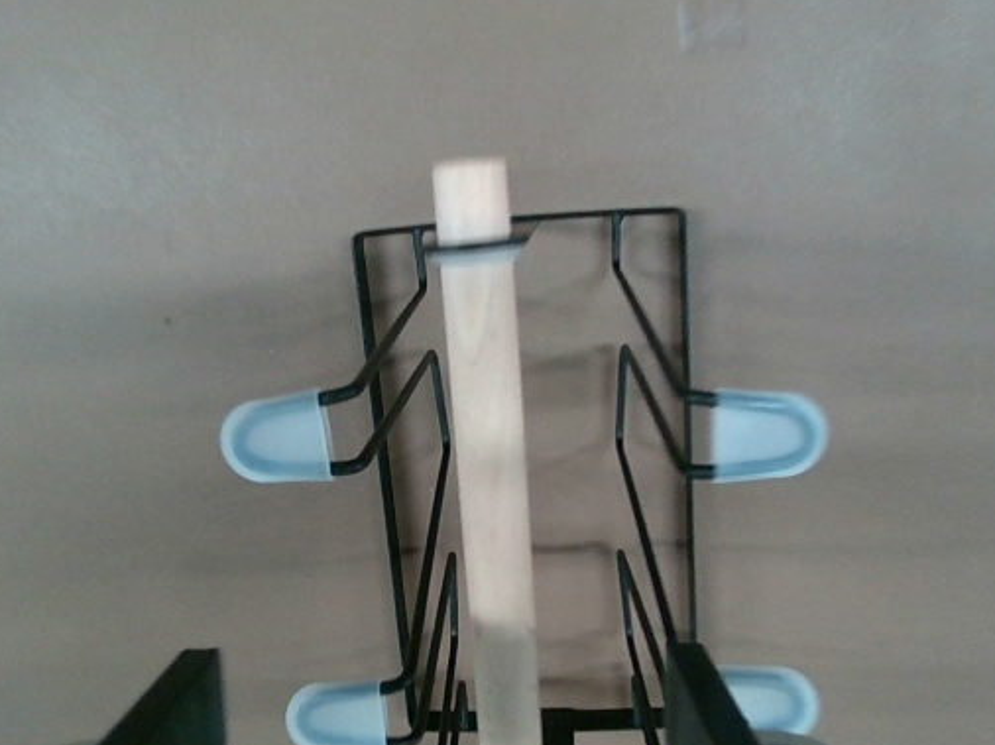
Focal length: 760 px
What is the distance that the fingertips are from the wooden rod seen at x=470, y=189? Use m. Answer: My estimate: 0.099 meters.
